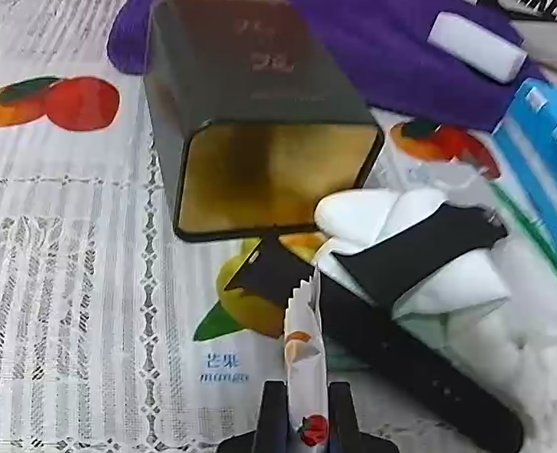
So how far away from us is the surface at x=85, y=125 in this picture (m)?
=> 0.239 metres.
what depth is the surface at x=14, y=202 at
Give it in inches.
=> 7.7 inches.
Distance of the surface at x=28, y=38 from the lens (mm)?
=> 287 millimetres.
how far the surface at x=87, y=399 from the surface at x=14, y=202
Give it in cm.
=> 9.9 centimetres.
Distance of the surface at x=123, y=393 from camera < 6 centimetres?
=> No.
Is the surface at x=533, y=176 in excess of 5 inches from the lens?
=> Yes.
